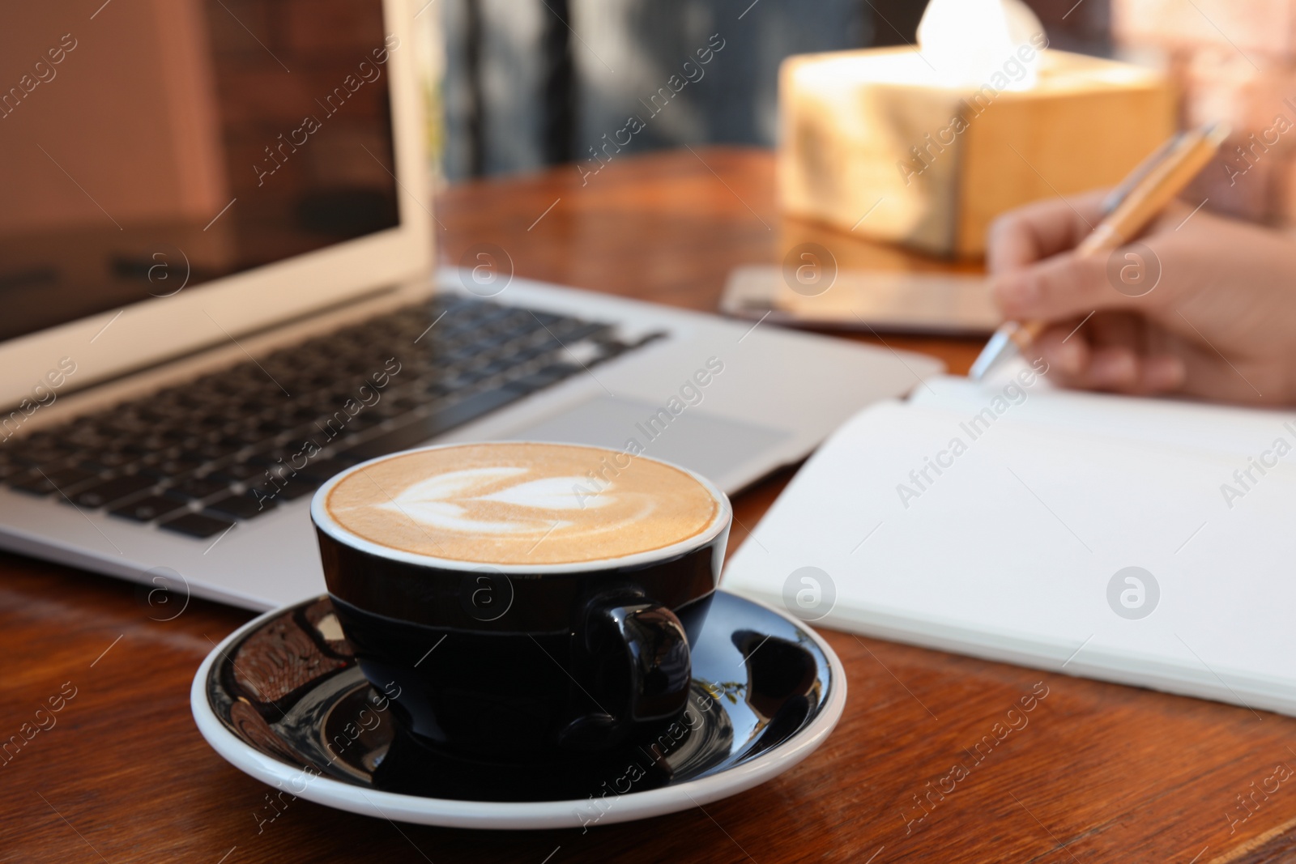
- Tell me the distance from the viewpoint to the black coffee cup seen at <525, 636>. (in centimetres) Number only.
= 42.0
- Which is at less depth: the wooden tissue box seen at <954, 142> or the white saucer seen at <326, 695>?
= white saucer
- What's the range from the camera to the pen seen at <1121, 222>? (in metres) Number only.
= 0.749
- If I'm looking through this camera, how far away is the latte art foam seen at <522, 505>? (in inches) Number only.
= 17.5
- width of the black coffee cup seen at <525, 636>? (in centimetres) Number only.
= 7.6
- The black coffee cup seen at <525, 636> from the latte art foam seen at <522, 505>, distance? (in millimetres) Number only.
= 37
